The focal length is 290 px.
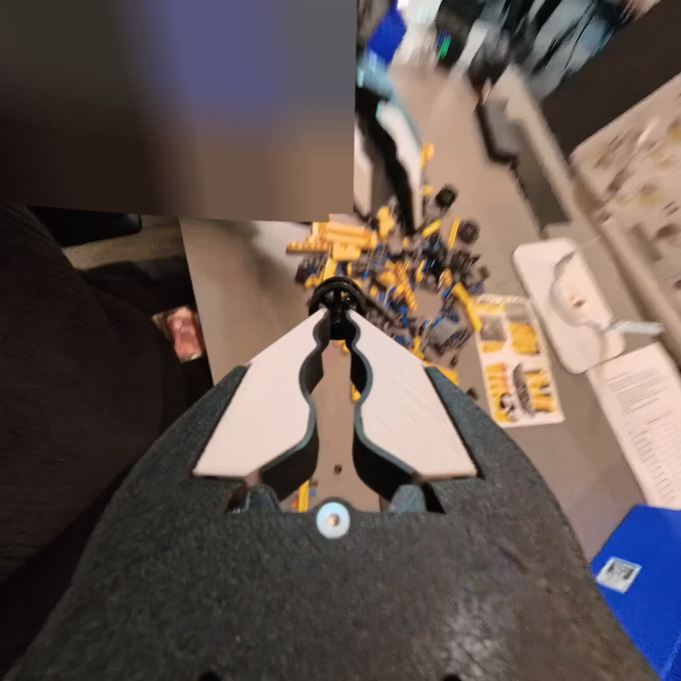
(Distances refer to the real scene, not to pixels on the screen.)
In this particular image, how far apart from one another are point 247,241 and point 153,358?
0.17 metres

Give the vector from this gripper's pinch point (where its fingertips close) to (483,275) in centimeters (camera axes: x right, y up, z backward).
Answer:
(21.4, 8.3, -27.4)

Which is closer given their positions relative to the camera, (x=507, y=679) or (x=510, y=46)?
(x=507, y=679)

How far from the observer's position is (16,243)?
8.37 inches

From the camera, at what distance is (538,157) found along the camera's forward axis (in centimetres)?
59.3

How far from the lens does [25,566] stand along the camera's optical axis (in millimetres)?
188

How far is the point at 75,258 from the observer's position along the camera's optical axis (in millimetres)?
804

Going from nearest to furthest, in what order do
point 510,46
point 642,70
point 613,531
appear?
point 642,70 → point 613,531 → point 510,46

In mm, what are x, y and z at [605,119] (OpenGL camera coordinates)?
(303, 253, -327)

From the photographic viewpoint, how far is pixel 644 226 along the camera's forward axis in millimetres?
319

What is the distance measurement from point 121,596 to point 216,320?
11.15 inches

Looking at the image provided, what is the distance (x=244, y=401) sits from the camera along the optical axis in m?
0.08

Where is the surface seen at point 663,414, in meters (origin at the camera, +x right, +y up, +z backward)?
(0.551, -0.127, -0.487)

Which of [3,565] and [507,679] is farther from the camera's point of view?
[3,565]

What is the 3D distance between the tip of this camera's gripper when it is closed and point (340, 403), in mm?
188

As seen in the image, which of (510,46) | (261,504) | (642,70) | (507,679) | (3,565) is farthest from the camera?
(510,46)

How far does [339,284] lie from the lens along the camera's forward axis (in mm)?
145

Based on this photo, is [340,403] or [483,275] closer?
[340,403]

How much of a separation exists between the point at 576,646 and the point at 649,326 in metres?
0.54

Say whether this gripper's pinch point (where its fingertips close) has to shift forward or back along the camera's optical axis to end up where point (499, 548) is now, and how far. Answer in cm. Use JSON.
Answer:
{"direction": "back", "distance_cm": 10.4}

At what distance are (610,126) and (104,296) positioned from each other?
0.60 metres

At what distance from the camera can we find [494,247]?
1.554 feet

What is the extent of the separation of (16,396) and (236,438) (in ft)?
0.78

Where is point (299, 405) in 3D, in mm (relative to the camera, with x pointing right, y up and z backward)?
(-12, -18, -81)

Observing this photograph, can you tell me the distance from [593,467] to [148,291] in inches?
26.81

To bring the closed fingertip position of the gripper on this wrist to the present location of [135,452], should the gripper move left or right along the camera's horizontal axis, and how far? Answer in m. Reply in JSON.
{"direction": "left", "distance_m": 0.190}

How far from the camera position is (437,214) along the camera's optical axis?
17.46 inches
